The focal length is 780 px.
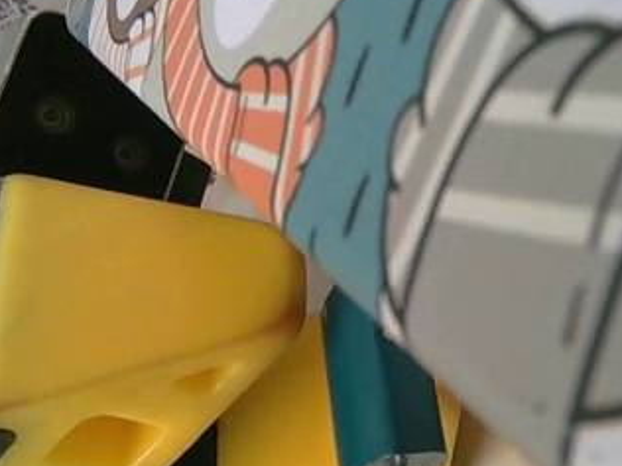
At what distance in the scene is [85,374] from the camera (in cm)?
8.6

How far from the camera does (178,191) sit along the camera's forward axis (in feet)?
0.631

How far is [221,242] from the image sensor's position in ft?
0.316

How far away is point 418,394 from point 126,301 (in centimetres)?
3.5

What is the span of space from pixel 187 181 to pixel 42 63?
0.042 metres

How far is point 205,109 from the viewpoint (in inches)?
3.10

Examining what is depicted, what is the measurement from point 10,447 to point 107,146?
0.101 m

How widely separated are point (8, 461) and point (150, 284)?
0.98 inches

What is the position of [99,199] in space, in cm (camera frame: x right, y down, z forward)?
(-2.5, -0.4, 9.8)

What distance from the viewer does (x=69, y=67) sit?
17.3 centimetres

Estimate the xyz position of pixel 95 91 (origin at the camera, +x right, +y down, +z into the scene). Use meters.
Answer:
(-0.046, -0.030, 0.177)

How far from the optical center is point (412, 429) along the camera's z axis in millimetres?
86

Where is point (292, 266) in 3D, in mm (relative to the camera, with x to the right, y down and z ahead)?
(-2, 4, 96)

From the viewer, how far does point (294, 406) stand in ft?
0.428

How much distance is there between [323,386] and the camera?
12.6 centimetres

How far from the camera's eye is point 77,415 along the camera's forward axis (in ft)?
0.289
